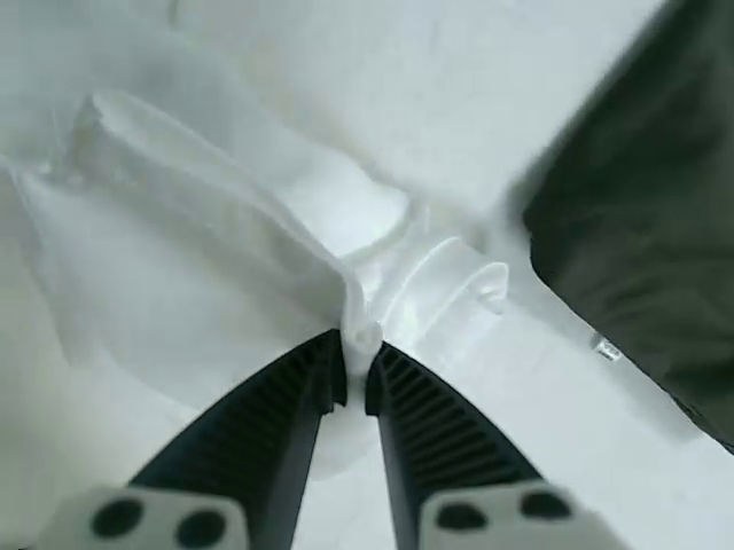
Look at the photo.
**Question:** Camera distance of the point at column 380, row 391?
**Answer:** Around 4.7in

**Question:** At what distance from the camera does the point at column 449, row 18 appear?
**Answer:** Around 8.0in

**Question:** delta depth the point at column 353, row 147 vs the point at column 473, row 448?
**Answer:** Around 4.6in

**Question:** Give me the range from the camera to the point at column 320, row 70.
**Answer:** Around 7.9in

**Question:** What is the direct line distance between the point at column 449, row 18 and the point at column 655, row 384?
**Answer:** Around 7.7in

**Question:** I want to know how far the point at column 63, row 473 is from the camera.
**Answer:** Around 8.6in

